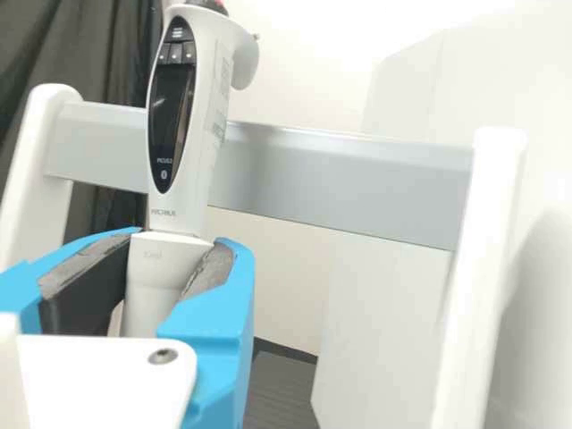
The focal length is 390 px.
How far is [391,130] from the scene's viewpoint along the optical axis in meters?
0.388

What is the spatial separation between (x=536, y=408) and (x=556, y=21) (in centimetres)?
20.4

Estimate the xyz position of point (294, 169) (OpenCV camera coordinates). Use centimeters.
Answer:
(0.3, -2.4, 20.6)

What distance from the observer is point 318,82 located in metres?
0.990

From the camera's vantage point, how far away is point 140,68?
1.107 metres

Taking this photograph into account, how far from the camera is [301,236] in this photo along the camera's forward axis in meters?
1.044

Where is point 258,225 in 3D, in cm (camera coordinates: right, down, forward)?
(-8.6, 3.2, 107.9)

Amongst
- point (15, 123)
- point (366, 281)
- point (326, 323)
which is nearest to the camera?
point (366, 281)

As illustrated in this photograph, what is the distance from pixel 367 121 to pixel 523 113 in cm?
23.2

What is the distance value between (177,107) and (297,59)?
3.123 ft

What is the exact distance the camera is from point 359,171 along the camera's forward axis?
19.7 cm

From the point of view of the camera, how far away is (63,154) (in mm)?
251

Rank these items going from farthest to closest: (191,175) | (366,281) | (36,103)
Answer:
1. (366,281)
2. (36,103)
3. (191,175)

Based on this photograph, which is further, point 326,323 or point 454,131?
point 326,323

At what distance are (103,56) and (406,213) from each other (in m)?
1.048

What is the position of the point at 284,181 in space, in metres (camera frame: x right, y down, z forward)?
(-0.003, -0.017, 0.207)

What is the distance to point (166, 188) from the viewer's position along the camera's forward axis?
12.5cm

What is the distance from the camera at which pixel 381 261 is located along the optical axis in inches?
14.71

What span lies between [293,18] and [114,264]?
3.343 ft

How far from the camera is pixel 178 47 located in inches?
4.80

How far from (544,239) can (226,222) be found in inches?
37.53

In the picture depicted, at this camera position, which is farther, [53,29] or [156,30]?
[156,30]

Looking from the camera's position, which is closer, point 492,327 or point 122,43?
point 492,327
